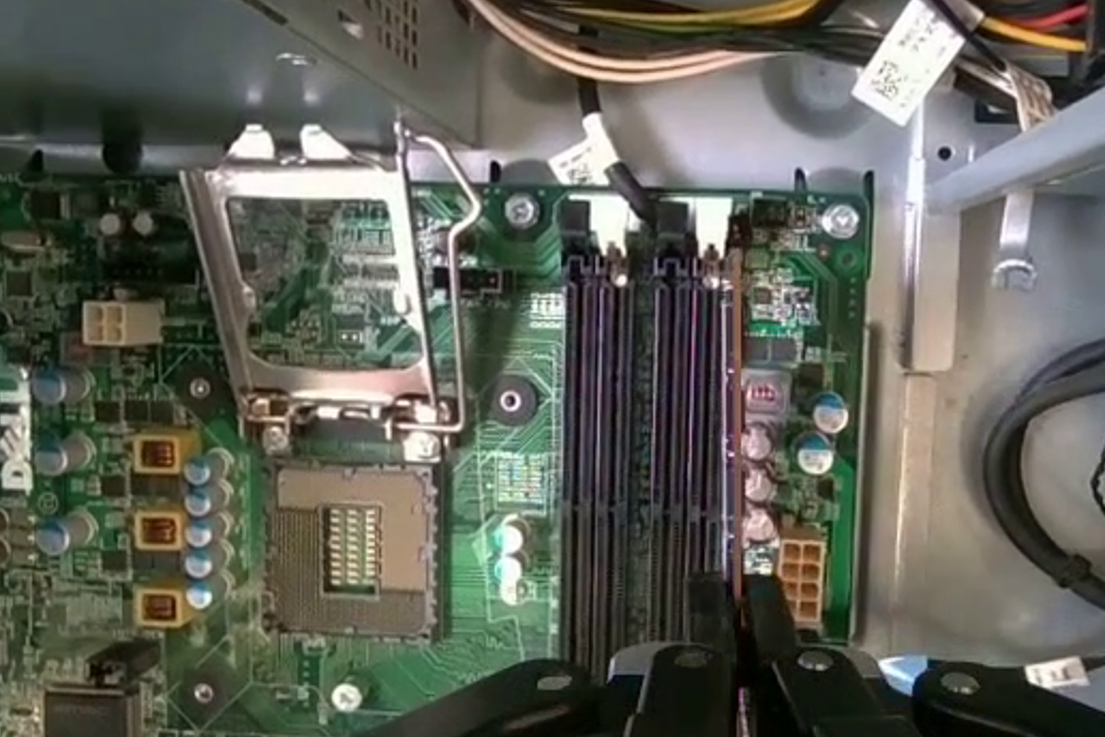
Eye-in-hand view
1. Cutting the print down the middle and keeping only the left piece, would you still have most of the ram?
no
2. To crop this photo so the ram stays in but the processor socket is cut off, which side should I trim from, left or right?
left
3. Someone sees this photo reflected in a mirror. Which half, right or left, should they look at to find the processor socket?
right
